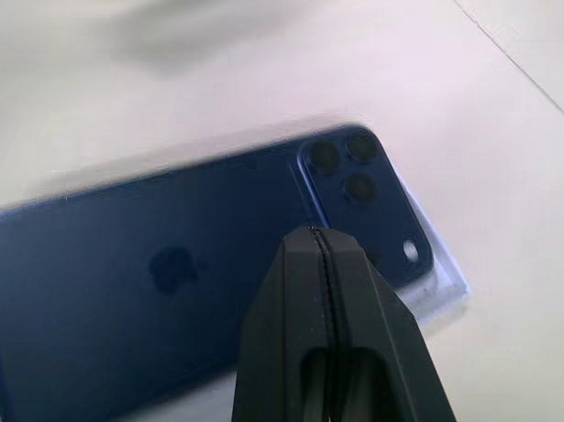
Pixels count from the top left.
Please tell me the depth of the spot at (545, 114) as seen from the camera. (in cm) The camera is 22.4 centimetres from the spot at (545, 114).
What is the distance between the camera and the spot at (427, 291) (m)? Depth: 0.155 metres.
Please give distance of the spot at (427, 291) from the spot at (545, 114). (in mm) Roughly 155 millimetres in a straight line.
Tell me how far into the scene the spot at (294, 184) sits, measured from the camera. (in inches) Somewhere near 6.2 inches.
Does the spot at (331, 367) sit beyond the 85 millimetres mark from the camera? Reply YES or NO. NO
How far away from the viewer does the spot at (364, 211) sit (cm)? About 15.9 centimetres.
